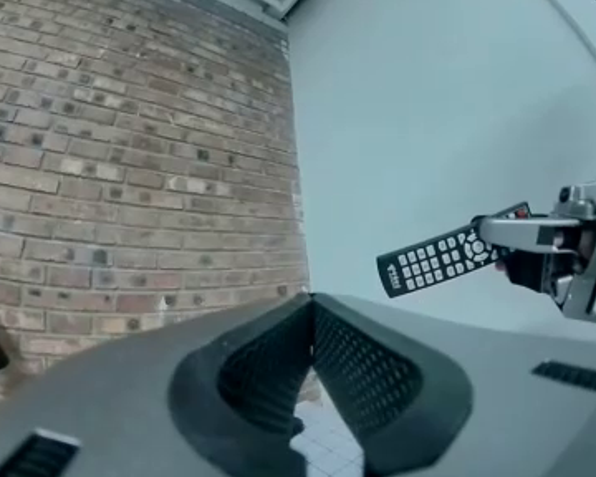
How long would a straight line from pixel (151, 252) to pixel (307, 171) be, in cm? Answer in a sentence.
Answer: The 3D distance between pixel (151, 252) and pixel (307, 171) comes to 66.4cm.
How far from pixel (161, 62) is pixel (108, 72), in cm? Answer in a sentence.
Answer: The distance from pixel (108, 72) to pixel (161, 62) is 20.3cm.
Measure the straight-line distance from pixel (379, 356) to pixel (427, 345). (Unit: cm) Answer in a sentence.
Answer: The distance separating pixel (379, 356) and pixel (427, 345) is roughly 1.5cm.
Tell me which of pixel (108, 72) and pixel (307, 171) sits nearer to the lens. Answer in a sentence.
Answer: Of the two, pixel (108, 72) and pixel (307, 171), the one nearest the camera is pixel (108, 72).
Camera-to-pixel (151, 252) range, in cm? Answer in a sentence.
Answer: Looking through the camera, pixel (151, 252) is about 67.6cm away.
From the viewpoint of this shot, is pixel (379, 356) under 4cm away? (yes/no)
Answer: No
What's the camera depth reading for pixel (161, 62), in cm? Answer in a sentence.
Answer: From the lens, pixel (161, 62) is about 71.0cm away.
